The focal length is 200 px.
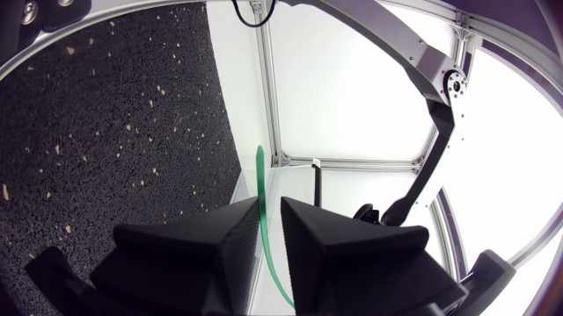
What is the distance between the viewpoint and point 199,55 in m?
0.253

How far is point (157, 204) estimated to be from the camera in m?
0.186

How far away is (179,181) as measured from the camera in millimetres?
231

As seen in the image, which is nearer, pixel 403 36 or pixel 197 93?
pixel 403 36

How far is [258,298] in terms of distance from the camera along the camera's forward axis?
0.507m

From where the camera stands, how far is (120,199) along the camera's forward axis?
0.135m

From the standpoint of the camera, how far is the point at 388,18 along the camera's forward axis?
0.568ft

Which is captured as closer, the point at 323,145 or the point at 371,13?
the point at 371,13

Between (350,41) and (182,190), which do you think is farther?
(350,41)

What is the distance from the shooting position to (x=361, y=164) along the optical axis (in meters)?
0.871

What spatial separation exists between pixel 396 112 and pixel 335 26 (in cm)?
42.2

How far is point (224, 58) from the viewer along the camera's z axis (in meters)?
0.359

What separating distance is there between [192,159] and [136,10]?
20.2cm

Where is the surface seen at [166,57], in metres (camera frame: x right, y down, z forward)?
(-0.121, -0.103, 0.187)

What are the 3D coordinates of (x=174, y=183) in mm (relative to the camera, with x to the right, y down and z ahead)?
(-120, 43, 221)

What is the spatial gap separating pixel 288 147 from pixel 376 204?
0.472m

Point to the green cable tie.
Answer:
[262, 190]

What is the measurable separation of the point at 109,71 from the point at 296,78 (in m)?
0.651
